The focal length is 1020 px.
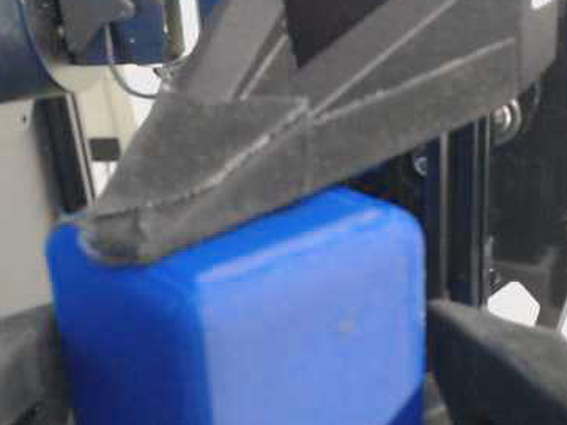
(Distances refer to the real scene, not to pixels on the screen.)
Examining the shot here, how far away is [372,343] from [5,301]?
22.96 inches

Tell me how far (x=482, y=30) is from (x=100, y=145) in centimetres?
84.3

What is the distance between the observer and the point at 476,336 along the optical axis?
0.430 feet

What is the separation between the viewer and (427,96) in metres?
0.15

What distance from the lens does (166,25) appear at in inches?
22.27

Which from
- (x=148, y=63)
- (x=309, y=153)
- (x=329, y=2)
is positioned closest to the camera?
(x=309, y=153)

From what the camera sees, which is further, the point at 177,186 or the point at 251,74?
the point at 251,74

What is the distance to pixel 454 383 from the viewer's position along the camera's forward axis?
0.14 metres

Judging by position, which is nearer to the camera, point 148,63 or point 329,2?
point 329,2

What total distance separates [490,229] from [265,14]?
7.3 centimetres

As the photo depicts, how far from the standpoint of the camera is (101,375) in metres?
0.13

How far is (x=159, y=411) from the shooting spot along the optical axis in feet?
0.41

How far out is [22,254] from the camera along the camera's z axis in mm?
706

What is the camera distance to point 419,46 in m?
0.15

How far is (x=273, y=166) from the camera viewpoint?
13.4cm

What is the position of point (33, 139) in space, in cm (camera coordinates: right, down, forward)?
(-17.5, -5.1, 72.1)

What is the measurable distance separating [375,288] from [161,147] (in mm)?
34

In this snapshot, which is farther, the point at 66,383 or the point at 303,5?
the point at 303,5

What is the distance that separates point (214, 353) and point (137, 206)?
21 millimetres

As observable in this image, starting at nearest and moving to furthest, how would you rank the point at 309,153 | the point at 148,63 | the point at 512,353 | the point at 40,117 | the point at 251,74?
the point at 512,353
the point at 309,153
the point at 251,74
the point at 148,63
the point at 40,117

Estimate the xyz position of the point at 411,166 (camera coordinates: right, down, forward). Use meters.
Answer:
(0.025, -0.009, 0.203)

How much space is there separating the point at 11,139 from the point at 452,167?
53.6cm

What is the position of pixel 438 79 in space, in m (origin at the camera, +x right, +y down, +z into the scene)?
(0.023, -0.020, 0.156)
